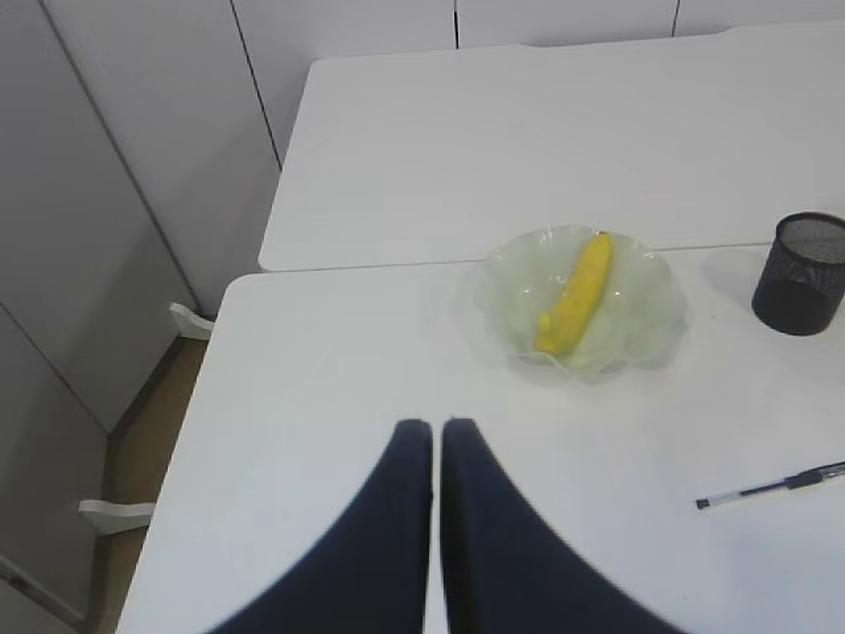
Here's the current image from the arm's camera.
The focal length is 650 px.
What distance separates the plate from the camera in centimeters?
73.8

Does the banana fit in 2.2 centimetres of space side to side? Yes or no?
No.

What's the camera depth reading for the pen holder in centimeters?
64.5

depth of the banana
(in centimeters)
70.1

